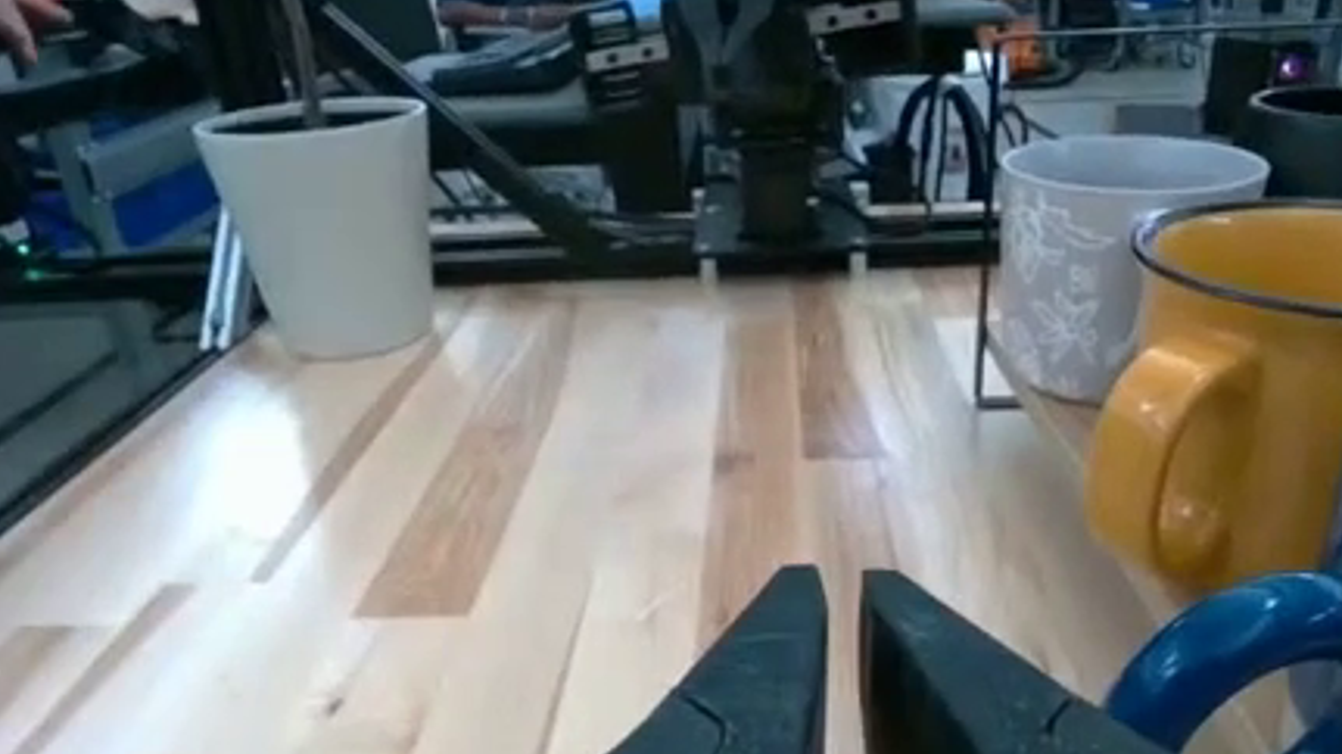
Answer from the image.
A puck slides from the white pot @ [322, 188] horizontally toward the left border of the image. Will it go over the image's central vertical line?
No
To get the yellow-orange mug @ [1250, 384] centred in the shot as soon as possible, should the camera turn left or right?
Right
